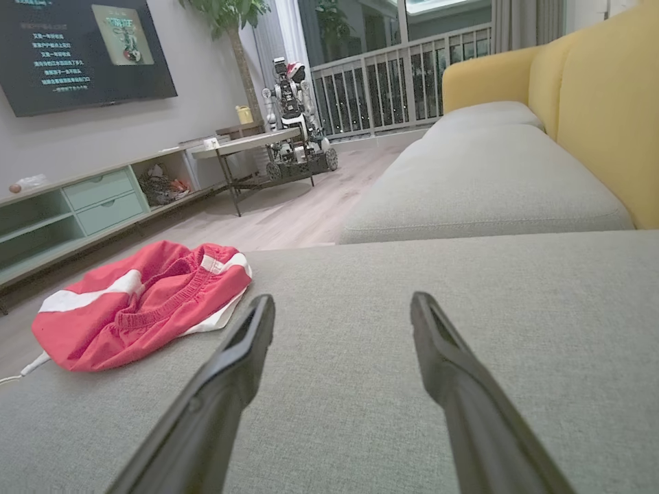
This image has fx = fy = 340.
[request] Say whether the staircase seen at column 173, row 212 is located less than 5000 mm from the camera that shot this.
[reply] I can't see the staircase here.
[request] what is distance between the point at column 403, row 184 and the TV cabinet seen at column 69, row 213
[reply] ~2010 mm
